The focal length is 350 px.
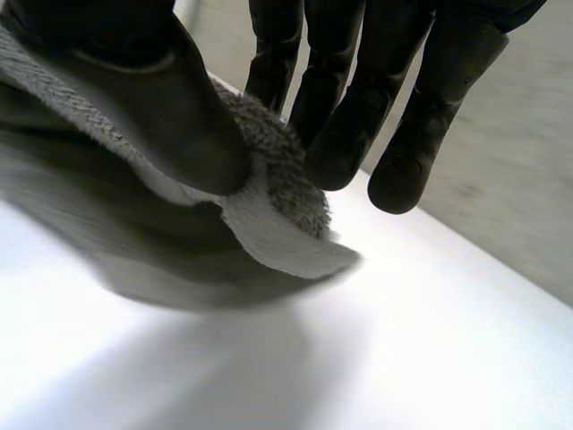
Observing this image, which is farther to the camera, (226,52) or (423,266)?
(226,52)

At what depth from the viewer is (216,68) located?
2.874 ft

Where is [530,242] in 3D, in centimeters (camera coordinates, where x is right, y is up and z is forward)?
(39.7, -4.9, 56.2)

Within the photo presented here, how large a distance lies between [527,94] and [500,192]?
0.155 meters

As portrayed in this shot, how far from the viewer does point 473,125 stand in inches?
23.03

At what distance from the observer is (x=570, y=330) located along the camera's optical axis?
0.471 metres

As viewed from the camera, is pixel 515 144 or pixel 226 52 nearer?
pixel 515 144

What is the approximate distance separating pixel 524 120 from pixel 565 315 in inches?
11.71

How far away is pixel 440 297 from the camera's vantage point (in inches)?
16.62

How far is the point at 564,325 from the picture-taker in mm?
480

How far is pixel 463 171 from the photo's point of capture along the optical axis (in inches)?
23.72

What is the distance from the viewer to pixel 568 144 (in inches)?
20.48

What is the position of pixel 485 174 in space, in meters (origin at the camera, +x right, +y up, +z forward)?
(0.337, 0.063, 0.584)

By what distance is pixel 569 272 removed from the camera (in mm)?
539

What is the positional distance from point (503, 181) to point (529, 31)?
0.744 ft

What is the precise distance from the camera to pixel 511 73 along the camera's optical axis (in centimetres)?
54.7

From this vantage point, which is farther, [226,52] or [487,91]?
[226,52]

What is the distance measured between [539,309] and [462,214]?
186mm

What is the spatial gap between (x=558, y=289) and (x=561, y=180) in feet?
0.562

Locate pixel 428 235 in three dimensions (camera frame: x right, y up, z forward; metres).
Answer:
(0.228, -0.036, 0.554)

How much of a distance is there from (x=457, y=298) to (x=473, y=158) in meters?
0.274
